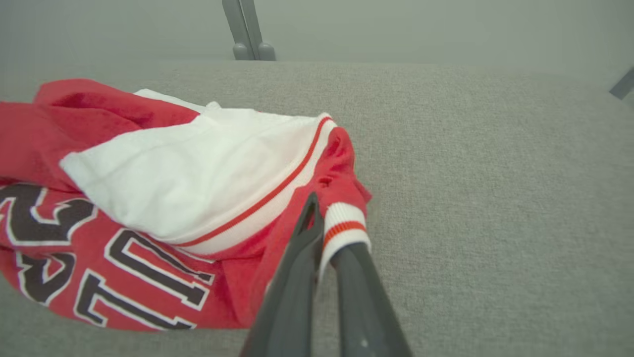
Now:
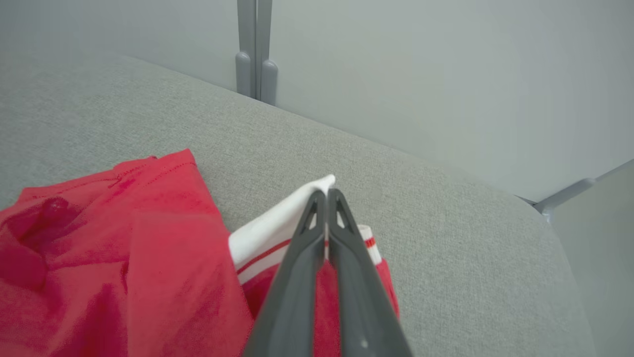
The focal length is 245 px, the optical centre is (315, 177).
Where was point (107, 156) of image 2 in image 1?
hidden
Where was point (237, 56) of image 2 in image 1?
[234, 48]
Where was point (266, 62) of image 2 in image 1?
[261, 45]
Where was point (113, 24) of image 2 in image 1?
[126, 60]
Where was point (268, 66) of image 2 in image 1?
[264, 47]
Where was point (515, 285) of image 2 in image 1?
[578, 141]
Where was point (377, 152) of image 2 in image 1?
[380, 63]
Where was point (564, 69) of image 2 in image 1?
out of view
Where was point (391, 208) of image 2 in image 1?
[405, 99]
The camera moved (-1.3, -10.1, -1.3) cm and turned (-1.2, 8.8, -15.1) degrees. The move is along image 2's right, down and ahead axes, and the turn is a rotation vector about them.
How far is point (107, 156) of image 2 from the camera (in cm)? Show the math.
Match in image 1: hidden, so can't triangulate
Estimated depth ≈ 23.0 cm
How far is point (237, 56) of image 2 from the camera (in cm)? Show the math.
Match in image 1: (234, 48)
Lens distortion: small
With the camera's turn undone = (234, 48) rotated by (1.2, -8.8, 15.1) degrees = (230, 11)
Shift in y = 11 − 56 = -45 px
Pixels from centre = 11 − 177 = -166 px
Depth = (focal length × move down − pixels from centre × move ahead) ÷ shift = (245 × (-10.1) − (-166) × (-1.3)) ÷ (-45) = (-2474.5 − 215.8) ÷ (-45) = -2690.3 ÷ (-45) = 59.8 cm
